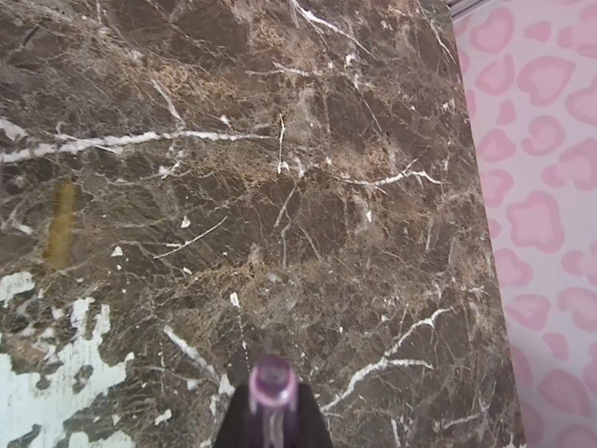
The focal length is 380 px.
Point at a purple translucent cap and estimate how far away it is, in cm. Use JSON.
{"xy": [274, 386], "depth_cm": 8.0}
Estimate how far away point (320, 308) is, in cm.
34.9
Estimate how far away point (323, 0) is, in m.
0.442
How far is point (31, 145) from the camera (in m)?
0.231
